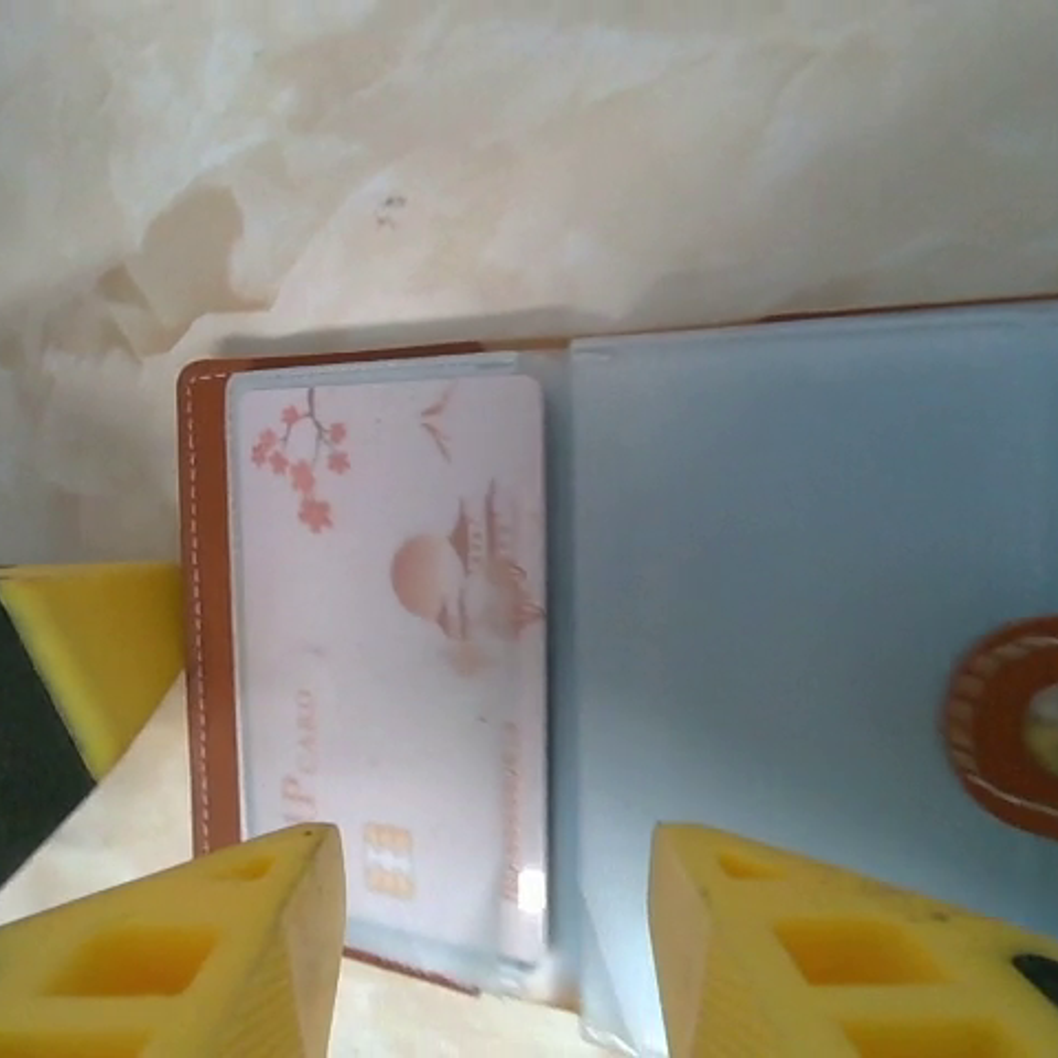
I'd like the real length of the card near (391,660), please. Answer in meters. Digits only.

0.095

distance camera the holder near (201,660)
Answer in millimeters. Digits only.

152

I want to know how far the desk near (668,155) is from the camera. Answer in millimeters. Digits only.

120

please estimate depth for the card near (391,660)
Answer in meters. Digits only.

0.132

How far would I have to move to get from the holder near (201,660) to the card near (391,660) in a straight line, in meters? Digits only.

0.041

